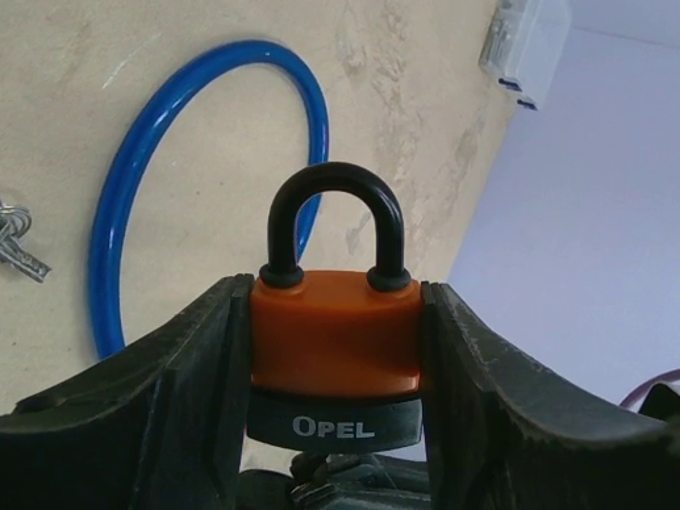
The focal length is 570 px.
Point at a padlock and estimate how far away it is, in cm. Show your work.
Location: (334, 404)
Edges: (334, 163), (334, 452)
Span in the image = 452 - 163 = 289 px
Real span: about 7.2 cm
Distance from the camera = focal length * real span / span in the image = 570 * 7.2 / 289 = 14.2 cm
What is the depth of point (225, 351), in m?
0.108
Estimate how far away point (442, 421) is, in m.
0.103
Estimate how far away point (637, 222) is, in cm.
78.2
